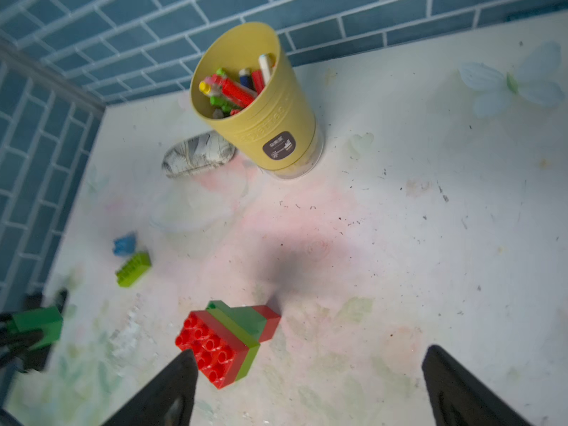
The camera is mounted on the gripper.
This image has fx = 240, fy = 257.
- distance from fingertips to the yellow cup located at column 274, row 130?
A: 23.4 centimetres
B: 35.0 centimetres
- A
